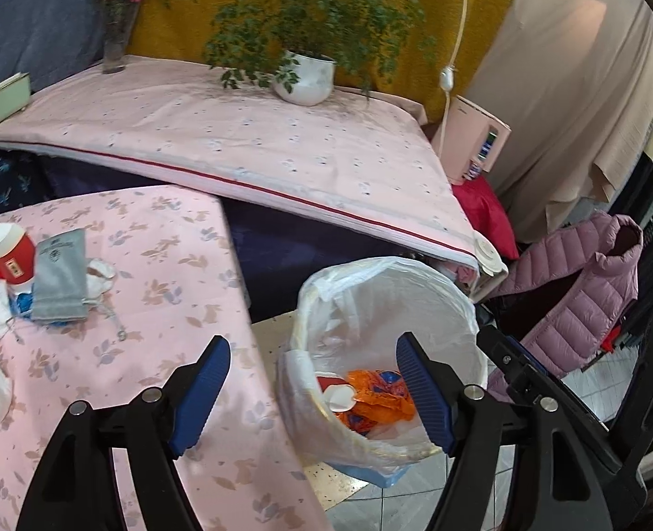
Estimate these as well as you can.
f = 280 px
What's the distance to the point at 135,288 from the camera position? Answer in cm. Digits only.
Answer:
25.2
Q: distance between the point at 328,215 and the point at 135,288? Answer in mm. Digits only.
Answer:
270
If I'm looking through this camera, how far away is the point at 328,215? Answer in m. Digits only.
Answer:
0.396
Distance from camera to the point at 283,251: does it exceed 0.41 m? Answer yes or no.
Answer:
yes
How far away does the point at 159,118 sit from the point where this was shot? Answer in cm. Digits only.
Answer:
42.8
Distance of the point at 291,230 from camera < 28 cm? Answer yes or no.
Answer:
no
